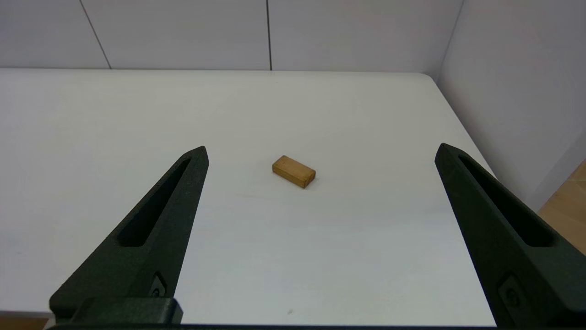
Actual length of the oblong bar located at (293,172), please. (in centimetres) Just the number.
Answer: 6.0
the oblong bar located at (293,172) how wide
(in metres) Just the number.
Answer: 0.031
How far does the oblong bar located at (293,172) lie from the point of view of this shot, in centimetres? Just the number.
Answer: 39.6
